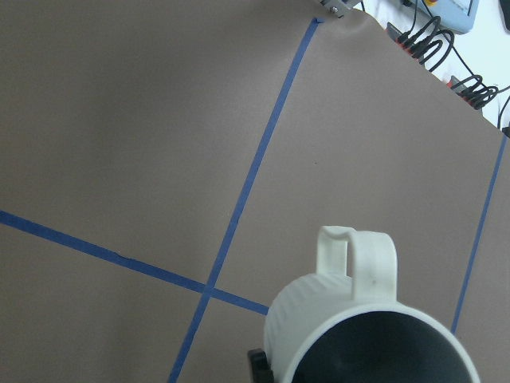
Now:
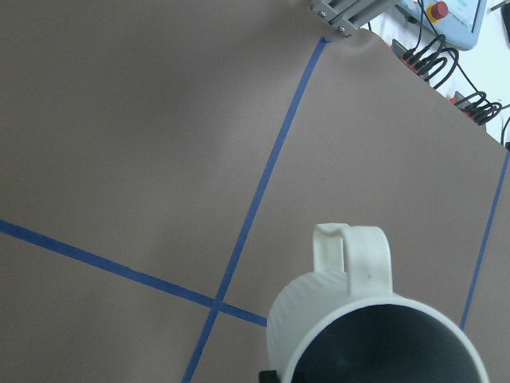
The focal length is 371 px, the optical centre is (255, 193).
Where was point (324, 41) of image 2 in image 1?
[316, 21]
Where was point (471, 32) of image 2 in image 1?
[467, 15]
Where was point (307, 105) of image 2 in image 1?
[300, 87]
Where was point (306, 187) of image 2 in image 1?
[299, 171]
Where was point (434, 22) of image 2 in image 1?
[429, 5]
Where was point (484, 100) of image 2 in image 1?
[481, 84]
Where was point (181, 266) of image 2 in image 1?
[171, 251]
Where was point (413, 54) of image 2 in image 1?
[408, 37]
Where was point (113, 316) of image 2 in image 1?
[101, 302]
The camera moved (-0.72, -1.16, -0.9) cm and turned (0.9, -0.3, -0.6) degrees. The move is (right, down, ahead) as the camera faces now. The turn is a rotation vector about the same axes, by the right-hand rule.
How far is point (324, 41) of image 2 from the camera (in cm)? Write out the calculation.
Same point in image 1: (316, 21)
Lens distortion: small
With the camera's turn undone = (316, 21) rotated by (-0.9, 0.3, 0.6) degrees = (319, 29)
Shift in y = 29 - 41 = -12 px
Pixels from centre = 29 - 193 = -164 px
Depth = (focal length × move down - pixels from centre × move ahead) / shift = (371 × (-1.16) - (-164) × (-0.9)) / (-12) = (-430.36 - 147.6) / (-12) = -577.96 / (-12) = 48.2 cm
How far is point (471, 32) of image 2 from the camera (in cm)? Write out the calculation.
Same point in image 1: (467, 15)
Lens distortion: small
With the camera's turn undone = (467, 15) rotated by (-0.9, 0.3, 0.6) degrees = (470, 24)
Shift in y = 24 - 32 = -8 px, too small to triangulate
Depth by eye ≈ 71.6 cm
